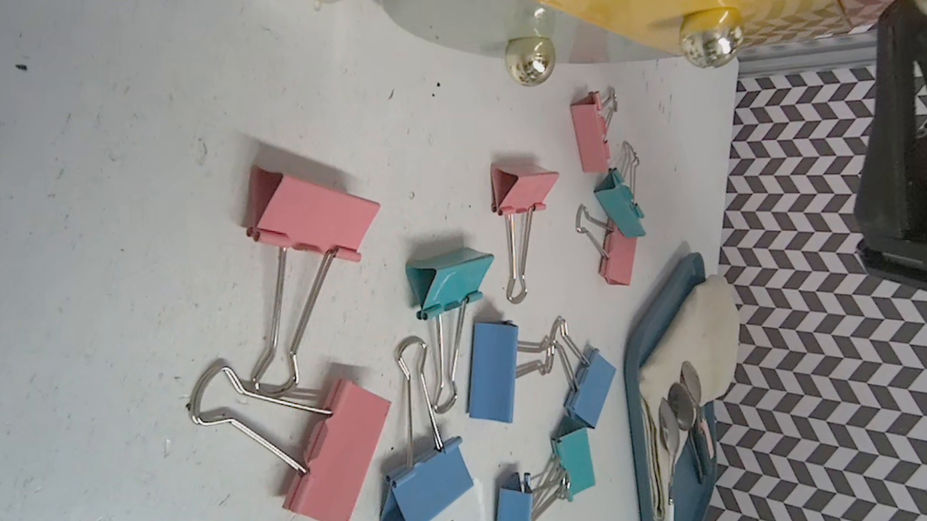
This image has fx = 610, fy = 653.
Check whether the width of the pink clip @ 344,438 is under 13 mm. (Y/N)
N
